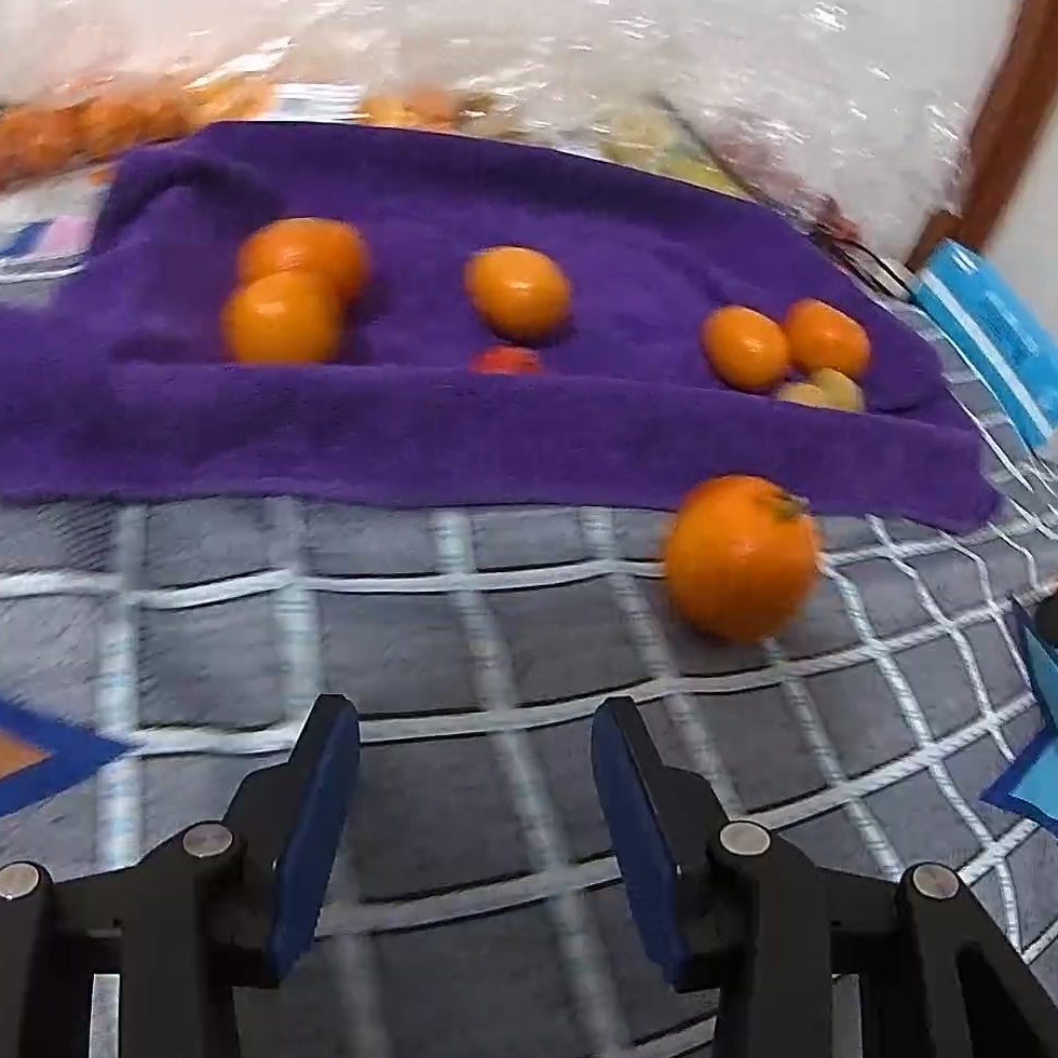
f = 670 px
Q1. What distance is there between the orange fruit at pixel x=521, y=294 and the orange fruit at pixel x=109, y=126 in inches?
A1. 11.0

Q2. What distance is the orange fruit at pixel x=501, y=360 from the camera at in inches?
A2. 7.4

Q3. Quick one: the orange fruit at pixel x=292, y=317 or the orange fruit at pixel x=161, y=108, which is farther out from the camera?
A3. orange fruit at pixel x=161, y=108

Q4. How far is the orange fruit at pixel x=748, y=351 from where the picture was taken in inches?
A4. 9.2

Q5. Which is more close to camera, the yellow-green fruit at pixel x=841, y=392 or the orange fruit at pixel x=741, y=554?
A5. orange fruit

